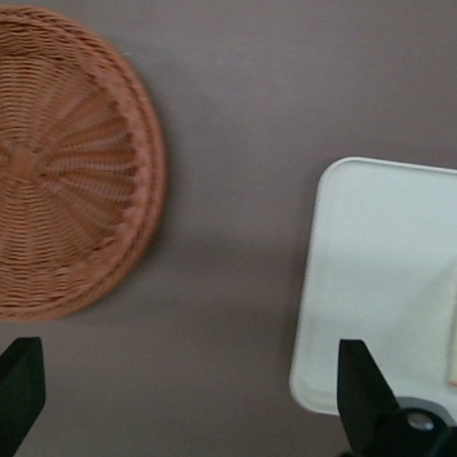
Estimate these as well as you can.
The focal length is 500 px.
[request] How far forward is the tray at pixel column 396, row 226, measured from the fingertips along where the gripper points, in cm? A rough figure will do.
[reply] 33
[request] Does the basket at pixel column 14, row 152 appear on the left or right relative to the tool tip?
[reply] left
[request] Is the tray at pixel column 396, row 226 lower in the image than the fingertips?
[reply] no
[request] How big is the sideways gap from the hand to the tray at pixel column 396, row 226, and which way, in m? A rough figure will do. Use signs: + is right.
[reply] +0.18
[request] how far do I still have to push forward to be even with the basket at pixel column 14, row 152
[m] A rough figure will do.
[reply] 0.35
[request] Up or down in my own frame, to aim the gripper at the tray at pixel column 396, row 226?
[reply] down
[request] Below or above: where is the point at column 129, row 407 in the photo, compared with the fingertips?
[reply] below
